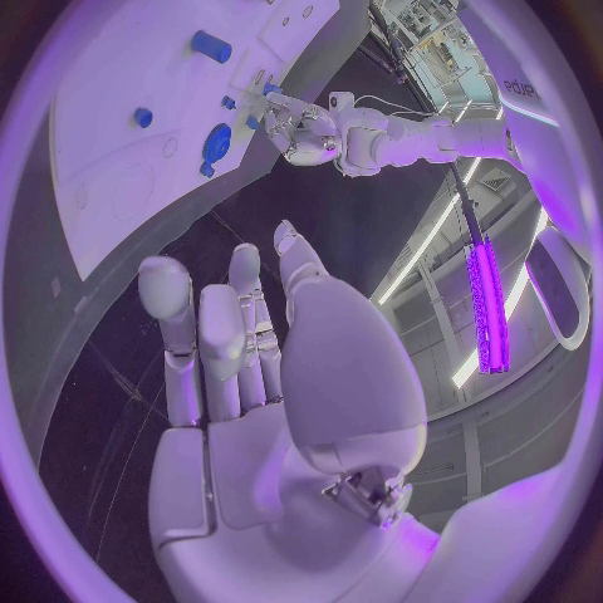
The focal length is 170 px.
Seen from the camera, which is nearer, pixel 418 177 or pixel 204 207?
pixel 204 207

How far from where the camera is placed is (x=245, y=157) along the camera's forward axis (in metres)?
0.38

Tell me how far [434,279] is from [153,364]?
324.5 centimetres

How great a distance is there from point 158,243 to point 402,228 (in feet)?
4.88

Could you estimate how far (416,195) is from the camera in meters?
1.06

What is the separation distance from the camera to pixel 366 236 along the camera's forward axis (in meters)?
1.15

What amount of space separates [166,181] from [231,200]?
2.787 feet

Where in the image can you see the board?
(140, 176)

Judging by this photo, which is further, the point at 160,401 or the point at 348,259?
the point at 348,259

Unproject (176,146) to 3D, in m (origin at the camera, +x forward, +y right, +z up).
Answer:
(0.149, -0.152, 0.158)

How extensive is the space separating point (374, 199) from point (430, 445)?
2106 mm

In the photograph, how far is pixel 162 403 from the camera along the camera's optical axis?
51.7 centimetres

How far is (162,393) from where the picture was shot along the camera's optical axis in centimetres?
53.2

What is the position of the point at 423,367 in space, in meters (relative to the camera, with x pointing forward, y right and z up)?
(2.061, 1.943, -0.809)

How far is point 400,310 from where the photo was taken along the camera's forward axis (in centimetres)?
266.9

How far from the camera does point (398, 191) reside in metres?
1.04

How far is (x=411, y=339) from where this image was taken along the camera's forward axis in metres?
2.19

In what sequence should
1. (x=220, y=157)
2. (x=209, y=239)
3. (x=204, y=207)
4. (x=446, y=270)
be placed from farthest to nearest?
(x=446, y=270)
(x=209, y=239)
(x=204, y=207)
(x=220, y=157)
